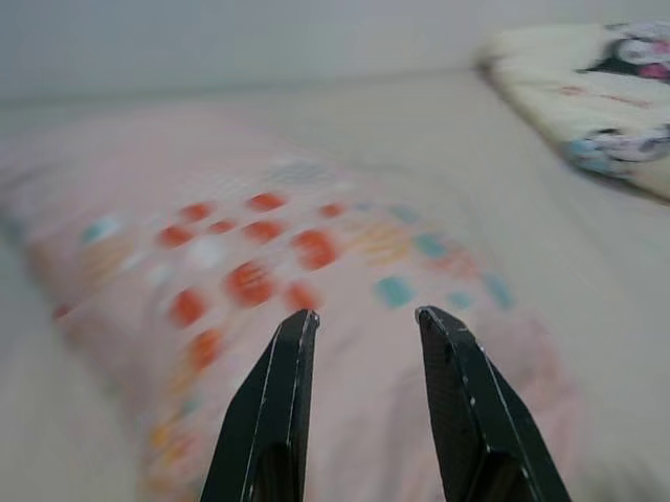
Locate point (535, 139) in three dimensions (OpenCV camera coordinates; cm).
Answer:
(36.2, -20.8, 78.2)

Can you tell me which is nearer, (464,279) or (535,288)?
(464,279)

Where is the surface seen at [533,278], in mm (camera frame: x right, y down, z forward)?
(245, 33, 536)

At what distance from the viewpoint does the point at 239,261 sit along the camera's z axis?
33.0cm

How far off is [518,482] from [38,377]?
1.710 ft

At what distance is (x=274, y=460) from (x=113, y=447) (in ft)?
1.362

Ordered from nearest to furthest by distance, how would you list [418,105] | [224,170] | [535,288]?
[224,170]
[535,288]
[418,105]

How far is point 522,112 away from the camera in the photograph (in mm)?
826

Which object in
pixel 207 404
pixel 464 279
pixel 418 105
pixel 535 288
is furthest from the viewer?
pixel 418 105

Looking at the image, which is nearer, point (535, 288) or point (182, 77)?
point (535, 288)

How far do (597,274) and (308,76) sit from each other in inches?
25.91

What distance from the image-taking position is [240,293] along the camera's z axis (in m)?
0.313

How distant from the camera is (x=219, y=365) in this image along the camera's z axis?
28.3 centimetres

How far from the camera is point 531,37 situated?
892mm

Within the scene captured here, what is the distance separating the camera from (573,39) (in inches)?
35.04

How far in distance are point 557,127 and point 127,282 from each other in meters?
0.739

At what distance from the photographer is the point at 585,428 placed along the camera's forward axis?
1.340ft

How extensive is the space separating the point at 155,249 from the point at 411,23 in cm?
74.6

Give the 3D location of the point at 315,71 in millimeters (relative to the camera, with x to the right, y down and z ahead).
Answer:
(-47, -376, 886)

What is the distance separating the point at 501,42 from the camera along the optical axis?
893 millimetres

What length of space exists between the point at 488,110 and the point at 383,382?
0.710 m

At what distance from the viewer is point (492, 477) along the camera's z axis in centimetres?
6.8

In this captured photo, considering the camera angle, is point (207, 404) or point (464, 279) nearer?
point (207, 404)
